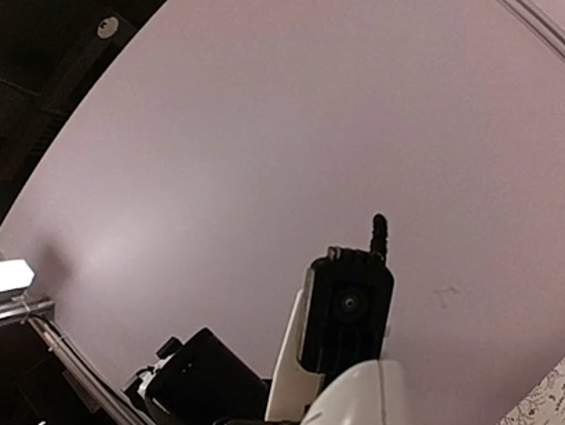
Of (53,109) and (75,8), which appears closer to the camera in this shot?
(75,8)

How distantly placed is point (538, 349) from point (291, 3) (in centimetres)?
72.8

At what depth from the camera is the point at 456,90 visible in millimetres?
718

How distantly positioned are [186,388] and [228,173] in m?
0.56

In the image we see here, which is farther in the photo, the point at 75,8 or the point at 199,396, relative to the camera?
the point at 75,8

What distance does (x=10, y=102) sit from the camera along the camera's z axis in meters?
2.56

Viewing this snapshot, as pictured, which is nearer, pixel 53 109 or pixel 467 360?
pixel 467 360

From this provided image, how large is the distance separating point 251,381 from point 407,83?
60.4cm

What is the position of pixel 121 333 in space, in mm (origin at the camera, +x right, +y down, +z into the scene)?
(-303, 218, 825)

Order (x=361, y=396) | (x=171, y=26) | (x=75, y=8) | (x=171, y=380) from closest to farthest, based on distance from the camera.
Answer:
(x=361, y=396), (x=171, y=380), (x=171, y=26), (x=75, y=8)

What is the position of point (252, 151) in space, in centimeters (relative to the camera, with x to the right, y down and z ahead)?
(-5.0, -10.2, 78.0)

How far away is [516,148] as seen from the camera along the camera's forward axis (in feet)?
2.29

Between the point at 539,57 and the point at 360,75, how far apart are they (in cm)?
31.3

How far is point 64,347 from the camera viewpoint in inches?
32.83

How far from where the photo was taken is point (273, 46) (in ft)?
2.55

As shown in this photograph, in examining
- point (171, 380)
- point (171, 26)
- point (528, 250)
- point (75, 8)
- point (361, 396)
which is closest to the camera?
point (361, 396)

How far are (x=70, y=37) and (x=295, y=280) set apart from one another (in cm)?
261.8

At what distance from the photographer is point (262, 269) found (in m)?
0.77

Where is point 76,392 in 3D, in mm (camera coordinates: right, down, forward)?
(-460, 381, 915)

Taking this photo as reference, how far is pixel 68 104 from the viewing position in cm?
288.5

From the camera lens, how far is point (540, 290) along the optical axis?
682 mm

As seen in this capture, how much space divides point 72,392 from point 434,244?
805 mm

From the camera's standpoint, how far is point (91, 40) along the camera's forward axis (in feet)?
8.72
